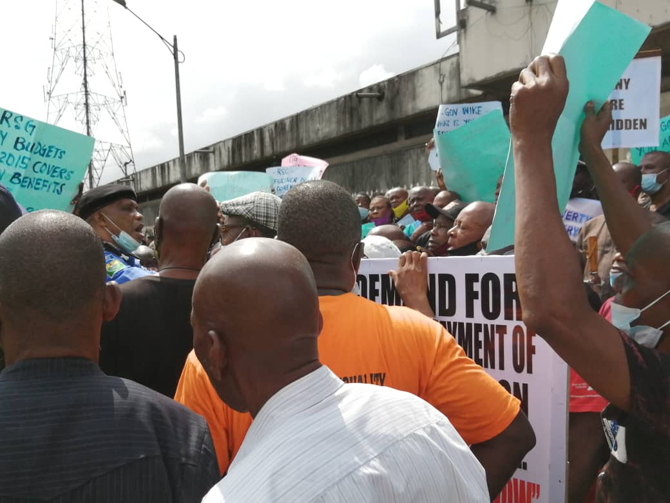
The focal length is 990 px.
Q: How long would a straight line from the flat cap @ (254,207) to the man wearing black cap @ (116,229) be? Reply in plain English.
A: From the flat cap @ (254,207) to the man wearing black cap @ (116,229) it is 94 cm.
Q: What's the camera's distance to the flat cap @ (254,207)? Reply in plain English.
A: In camera coordinates, the flat cap @ (254,207) has a depth of 380 cm.
Q: Say the depth of the man wearing black cap @ (116,229). Reply in plain English.
A: The range from the camera to the man wearing black cap @ (116,229) is 445 cm.
